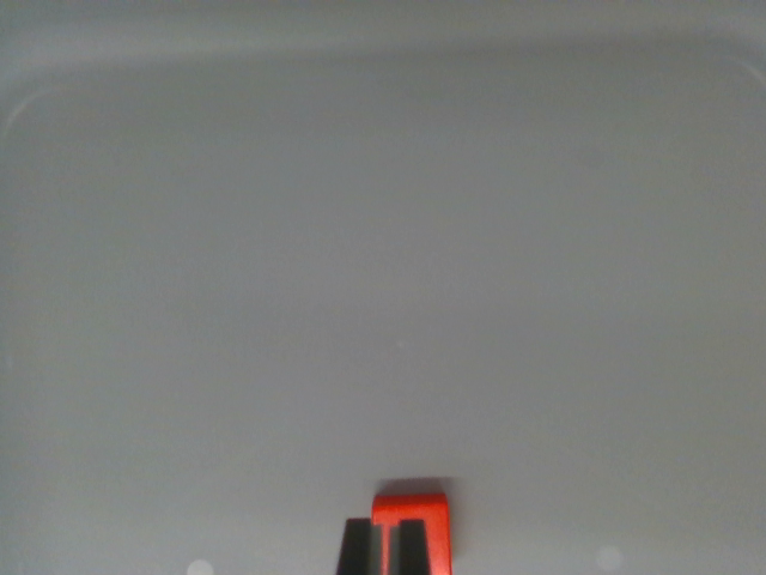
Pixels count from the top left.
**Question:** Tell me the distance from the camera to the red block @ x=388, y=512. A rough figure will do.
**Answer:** The red block @ x=388, y=512 sits about 421 mm away.

